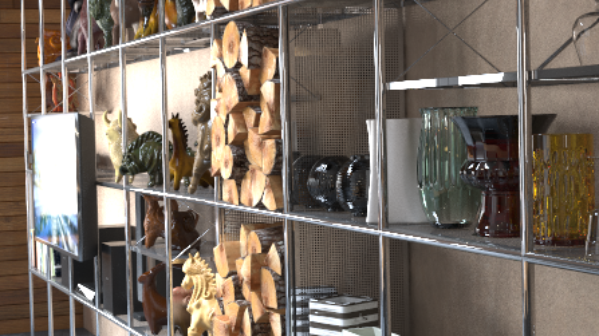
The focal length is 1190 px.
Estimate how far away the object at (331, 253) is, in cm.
331.7
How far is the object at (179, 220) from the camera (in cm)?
468.6
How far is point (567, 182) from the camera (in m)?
2.170
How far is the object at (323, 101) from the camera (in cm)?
329.1
